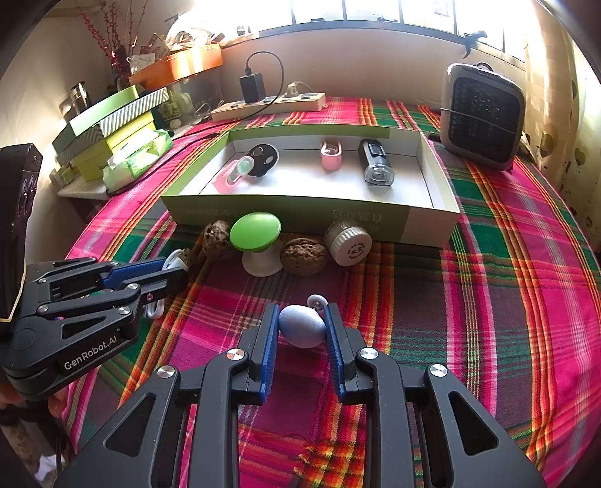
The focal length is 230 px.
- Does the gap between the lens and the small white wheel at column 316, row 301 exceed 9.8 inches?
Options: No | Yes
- No
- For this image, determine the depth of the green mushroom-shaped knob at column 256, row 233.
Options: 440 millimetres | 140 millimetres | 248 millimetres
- 140 millimetres
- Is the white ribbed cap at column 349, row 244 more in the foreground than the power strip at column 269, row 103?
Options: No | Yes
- Yes
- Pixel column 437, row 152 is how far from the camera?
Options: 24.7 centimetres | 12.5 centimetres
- 24.7 centimetres
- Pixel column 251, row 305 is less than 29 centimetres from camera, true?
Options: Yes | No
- Yes
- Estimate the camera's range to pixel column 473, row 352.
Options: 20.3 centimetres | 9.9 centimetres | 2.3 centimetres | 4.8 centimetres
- 9.9 centimetres
